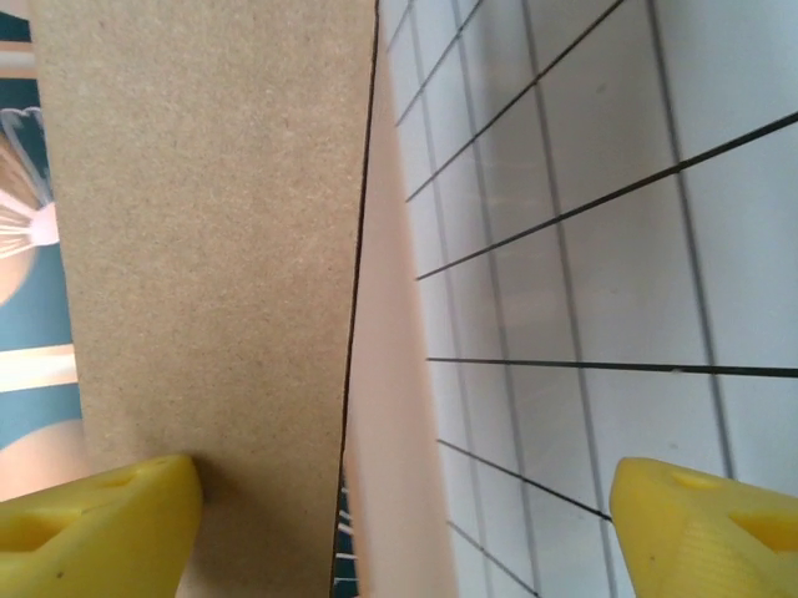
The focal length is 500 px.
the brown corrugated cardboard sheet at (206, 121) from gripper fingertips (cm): 7.1
